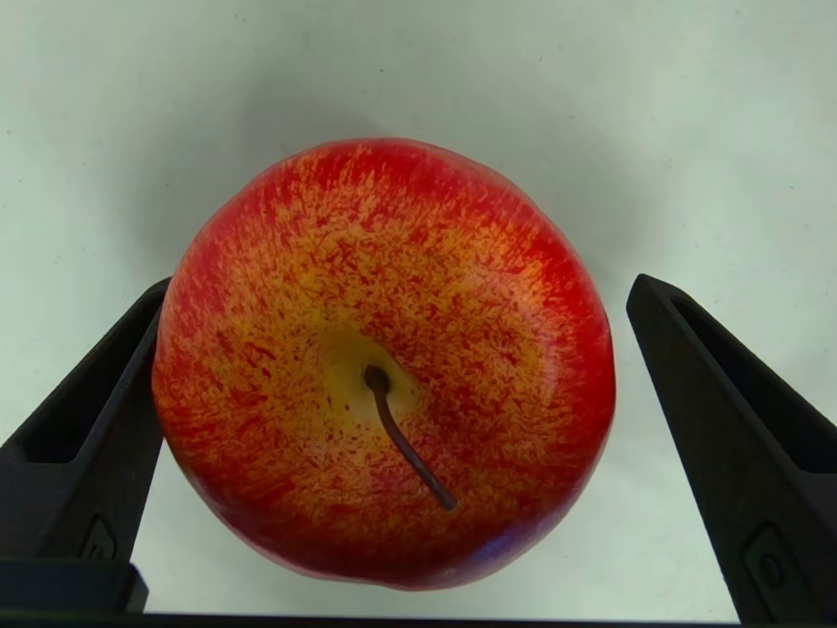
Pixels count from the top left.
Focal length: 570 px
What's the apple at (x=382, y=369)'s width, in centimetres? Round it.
I'd put it at 7 cm.
